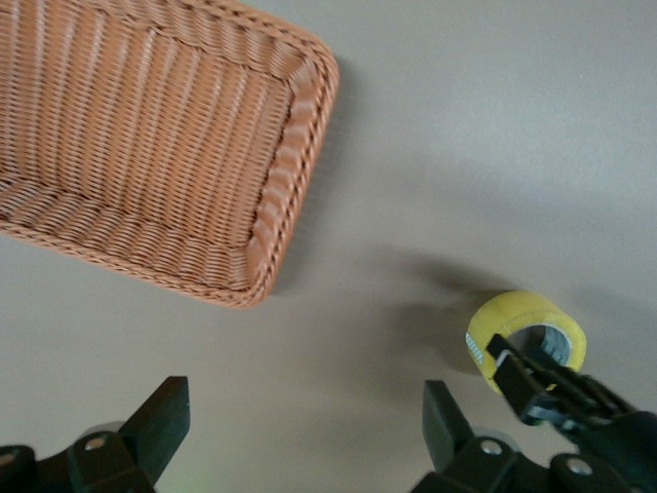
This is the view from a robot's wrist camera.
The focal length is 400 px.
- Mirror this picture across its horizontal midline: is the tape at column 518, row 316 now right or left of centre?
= right
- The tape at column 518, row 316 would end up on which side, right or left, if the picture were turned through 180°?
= left
